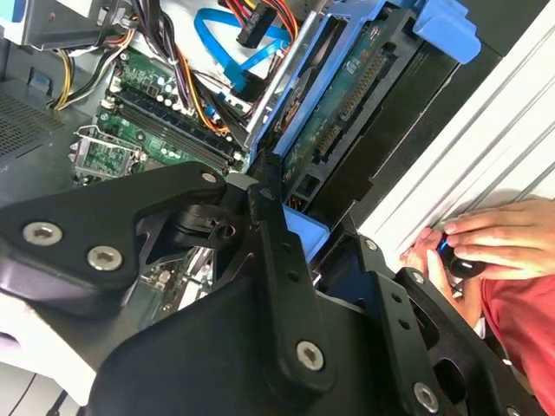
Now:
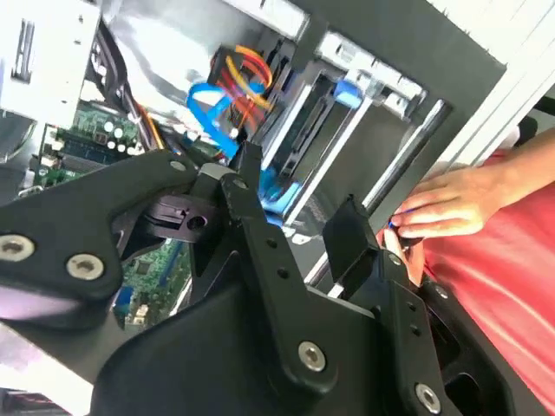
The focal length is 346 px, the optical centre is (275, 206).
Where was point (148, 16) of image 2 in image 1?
out of view
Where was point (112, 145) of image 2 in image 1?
[160, 98]
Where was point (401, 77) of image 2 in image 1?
out of view
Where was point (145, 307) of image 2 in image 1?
[168, 273]
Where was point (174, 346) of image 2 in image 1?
on the gripper
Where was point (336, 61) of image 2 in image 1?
out of view
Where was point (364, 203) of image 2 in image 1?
hidden
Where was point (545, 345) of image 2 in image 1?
out of view
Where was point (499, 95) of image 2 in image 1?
out of view
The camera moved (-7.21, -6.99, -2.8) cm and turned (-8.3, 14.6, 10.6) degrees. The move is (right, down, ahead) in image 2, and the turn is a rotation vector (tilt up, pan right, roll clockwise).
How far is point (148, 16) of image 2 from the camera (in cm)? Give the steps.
In image 1: out of view, so can't triangulate
Estimated depth ~ 29.3 cm
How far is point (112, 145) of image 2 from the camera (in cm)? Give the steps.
In image 1: (160, 98)
Lens distortion: small
With the camera's turn undone = (160, 98) rotated by (8.3, -14.6, -10.6) degrees = (12, 57)
Disparity in x = 12 - 112 = -100 px
Pixels from centre = 12 - 275 = -263 px
Depth = (focal length * move right - pixels from centre * move ahead) / disparity = (346 * (-7.21) - (-263) * (-2.8)) / (-100) = (-2494.66 - 736.4) / (-100) = -3231.06 / (-100) = 32.3 cm
